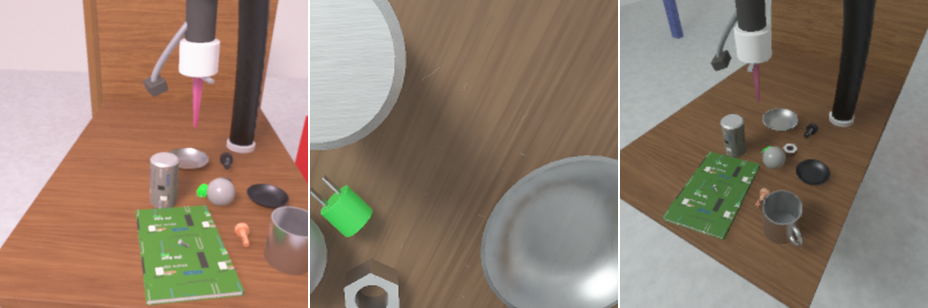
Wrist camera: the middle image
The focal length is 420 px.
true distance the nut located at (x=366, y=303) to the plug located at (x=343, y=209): 87 mm.
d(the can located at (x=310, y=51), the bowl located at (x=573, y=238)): 244 mm.
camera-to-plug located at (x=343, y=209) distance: 258 mm.
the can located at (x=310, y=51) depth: 139 mm.
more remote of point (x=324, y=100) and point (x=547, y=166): Point (x=547, y=166).
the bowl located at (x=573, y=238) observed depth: 319 mm.
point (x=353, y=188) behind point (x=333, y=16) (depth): 144 mm.
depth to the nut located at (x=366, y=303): 299 mm.
